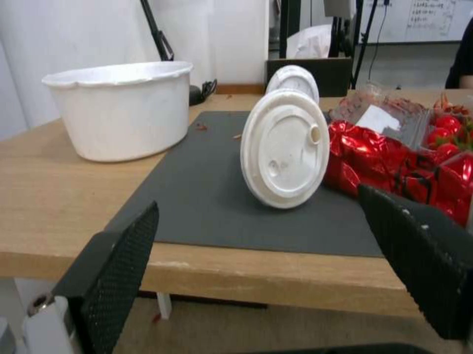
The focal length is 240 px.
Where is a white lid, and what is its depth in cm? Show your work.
Pixel: (285, 138)
Endpoints: (241, 142), (328, 154)
Span in pixels = √((328 − 241)² + (154 − 142)²) = 88 px
Actual span ≈ 8.6 cm
Distance from the camera = focal length × actual span ÷ span in pixels = 240 × 8.6 ÷ 88 = 23.5 cm
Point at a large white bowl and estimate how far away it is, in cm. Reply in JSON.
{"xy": [125, 112], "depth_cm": 32.9}
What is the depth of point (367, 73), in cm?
261.4
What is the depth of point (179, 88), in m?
0.37
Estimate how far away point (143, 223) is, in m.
0.10
